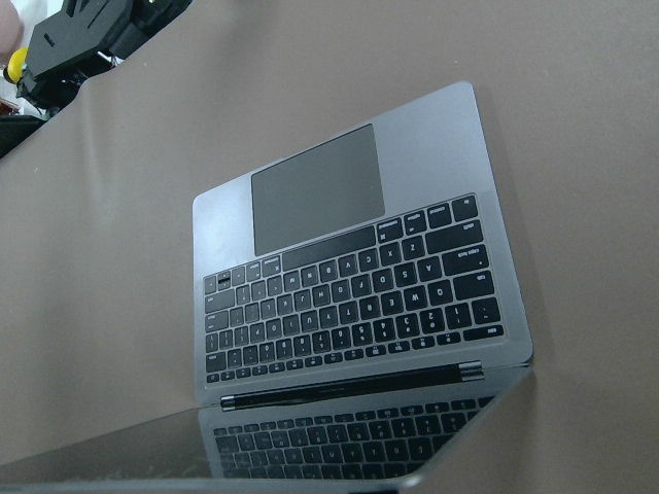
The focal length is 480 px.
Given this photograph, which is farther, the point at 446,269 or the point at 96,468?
the point at 446,269

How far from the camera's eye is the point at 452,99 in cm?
36.6

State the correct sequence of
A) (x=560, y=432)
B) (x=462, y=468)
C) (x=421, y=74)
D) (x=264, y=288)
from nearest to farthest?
(x=560, y=432), (x=462, y=468), (x=421, y=74), (x=264, y=288)

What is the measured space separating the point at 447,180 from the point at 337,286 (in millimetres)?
119

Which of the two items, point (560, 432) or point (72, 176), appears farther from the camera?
point (72, 176)

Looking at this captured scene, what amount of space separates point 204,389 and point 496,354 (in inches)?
10.61

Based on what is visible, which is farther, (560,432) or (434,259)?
(434,259)

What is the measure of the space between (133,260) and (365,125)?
0.326 m

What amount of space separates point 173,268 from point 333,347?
0.751ft

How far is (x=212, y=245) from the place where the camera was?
47.8 centimetres

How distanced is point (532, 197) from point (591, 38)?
0.117 metres

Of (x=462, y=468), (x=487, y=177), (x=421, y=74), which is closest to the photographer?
(x=462, y=468)

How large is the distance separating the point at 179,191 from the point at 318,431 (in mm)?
392

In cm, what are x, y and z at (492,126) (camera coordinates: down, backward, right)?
(-8.8, -35.2, 12.0)

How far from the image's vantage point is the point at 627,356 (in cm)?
27.7

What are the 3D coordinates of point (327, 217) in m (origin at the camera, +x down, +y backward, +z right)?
(-0.024, -0.405, -0.002)

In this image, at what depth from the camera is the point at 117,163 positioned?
62.2 centimetres

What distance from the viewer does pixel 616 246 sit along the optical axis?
292 millimetres

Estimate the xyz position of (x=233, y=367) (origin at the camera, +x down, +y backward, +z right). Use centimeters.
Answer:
(11.0, -42.8, -8.8)

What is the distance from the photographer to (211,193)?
1.629ft

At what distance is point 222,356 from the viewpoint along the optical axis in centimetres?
43.8

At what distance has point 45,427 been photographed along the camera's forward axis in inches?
23.05

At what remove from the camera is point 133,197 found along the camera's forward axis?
1.923 feet
